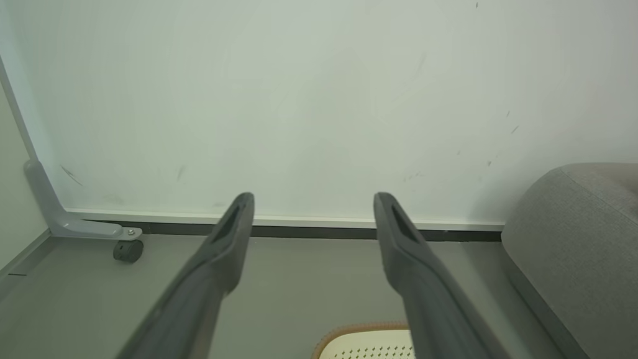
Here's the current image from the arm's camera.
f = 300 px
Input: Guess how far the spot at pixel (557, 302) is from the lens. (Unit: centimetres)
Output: 54.7 centimeters
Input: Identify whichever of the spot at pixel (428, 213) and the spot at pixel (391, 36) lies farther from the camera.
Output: the spot at pixel (428, 213)
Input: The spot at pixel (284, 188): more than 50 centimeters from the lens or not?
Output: yes
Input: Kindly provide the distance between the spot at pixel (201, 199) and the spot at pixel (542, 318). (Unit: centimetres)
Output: 80.3 centimeters
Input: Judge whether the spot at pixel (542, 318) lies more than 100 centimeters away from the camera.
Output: no
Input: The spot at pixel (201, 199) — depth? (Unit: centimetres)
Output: 73.6 centimeters
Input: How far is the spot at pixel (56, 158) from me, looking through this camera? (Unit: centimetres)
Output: 64.8 centimeters
